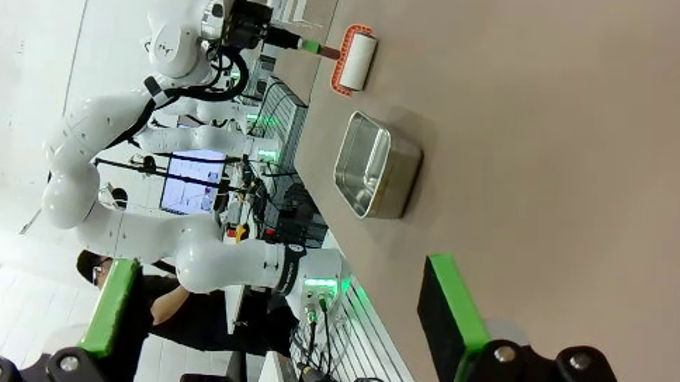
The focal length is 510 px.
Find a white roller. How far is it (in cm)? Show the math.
Position in the image: (364, 44)
Edge pixels: (350, 87), (366, 35)
Span in the image = sqrt((366 - 350)^2 + (87 - 35)^2) = 54 px
True span: about 10.2 cm
Depth = focal length * true span / span in the image = 510 * 10.2 / 54 = 96.3 cm
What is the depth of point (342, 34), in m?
1.180
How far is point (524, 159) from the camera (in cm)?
45.9
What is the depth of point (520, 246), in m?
0.435
